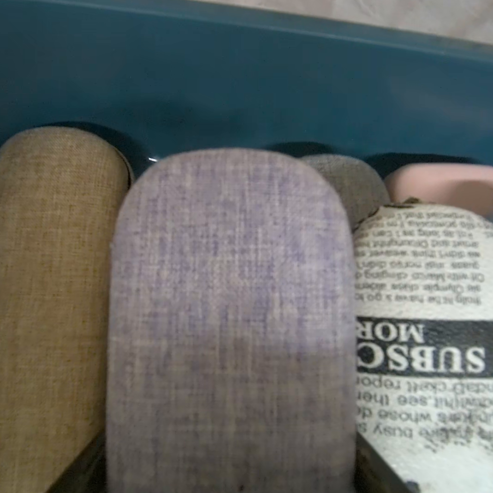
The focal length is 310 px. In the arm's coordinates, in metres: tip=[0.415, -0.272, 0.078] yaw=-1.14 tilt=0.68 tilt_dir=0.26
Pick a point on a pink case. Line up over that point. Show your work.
Pink case: pixel (450, 189)
Spot straight below the gripper: (219, 418)
Gap right in the picture: about 0.111 m
Gap up in the picture: about 0.091 m
Picture right, in the arm's axes = (cos(yaw), sin(yaw)) = (cos(-1.14), sin(-1.14)) = (0.418, -0.909)
Picture up, in the arm's axes = (-sin(yaw), cos(yaw)) = (0.909, 0.418)
Move = gap right * picture right + gap up * picture up = 0.111 * (0.418, -0.909) + 0.091 * (0.909, 0.418) = (0.129, -0.063) m
Goal = tip + move = (0.415, -0.272) + (0.129, -0.063) = (0.544, -0.335) m
Length of the move = sqrt(0.129^2 + (-0.063)^2) = 0.144 m
Already lined up (within 0.02 m)? 0.144 >= 0.02, so no
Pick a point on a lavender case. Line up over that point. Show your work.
Lavender case: pixel (232, 324)
Spot straight below the gripper: (219, 418)
Gap right in the picture: about -0.003 m
Gap up in the picture: about 0.032 m
Picture right, in the arm's axes = (cos(yaw), sin(yaw)) = (cos(-1.14), sin(-1.14)) = (0.418, -0.909)
Picture up, in the arm's axes = (-sin(yaw), cos(yaw)) = (0.909, 0.418)
Move = gap right * picture right + gap up * picture up = -0.003 * (0.418, -0.909) + 0.032 * (0.909, 0.418) = (0.028, 0.016) m
Goal = tip + move = (0.415, -0.272) + (0.028, 0.016) = (0.443, -0.256) m
Length of the move = sqrt(0.028^2 + 0.016^2) = 0.032 m
Already lined up (within 0.02 m)? 0.032 >= 0.02, so no
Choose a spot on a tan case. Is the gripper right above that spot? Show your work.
Tan case: pixel (36, 300)
Spot straight below the gripper: (219, 418)
Gap right in the picture: about -0.069 m
Gap up in the picture: about 0.042 m
Picture right, in the arm's axes = (cos(yaw), sin(yaw)) = (cos(-1.14), sin(-1.14)) = (0.418, -0.909)
Picture up, in the arm's axes = (-sin(yaw), cos(yaw)) = (0.909, 0.418)
Move = gap right * picture right + gap up * picture up = -0.069 * (0.418, -0.909) + 0.042 * (0.909, 0.418) = (0.009, 0.080) m
Goal = tip + move = (0.415, -0.272) + (0.009, 0.080) = (0.424, -0.192) m
Length of the move = sqrt(0.009^2 + 0.080^2) = 0.081 m
Lined up (within 0.02 m)? 0.081 >= 0.02, so no
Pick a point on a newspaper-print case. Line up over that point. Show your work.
Newspaper-print case: pixel (433, 324)
Spot straight below the gripper: (219, 418)
Gap right in the picture: about 0.058 m
Gap up in the picture: about 0.032 m
Picture right, in the arm's axes = (cos(yaw), sin(yaw)) = (cos(-1.14), sin(-1.14)) = (0.418, -0.909)
Picture up, in the arm's axes = (-sin(yaw), cos(yaw)) = (0.909, 0.418)
Move = gap right * picture right + gap up * picture up = 0.058 * (0.418, -0.909) + 0.032 * (0.909, 0.418) = (0.053, -0.039) m
Goal = tip + move = (0.415, -0.272) + (0.053, -0.039) = (0.468, -0.311) m
Length of the move = sqrt(0.053^2 + (-0.039)^2) = 0.066 m
Already lined up (within 0.02 m)? 0.066 >= 0.02, so no
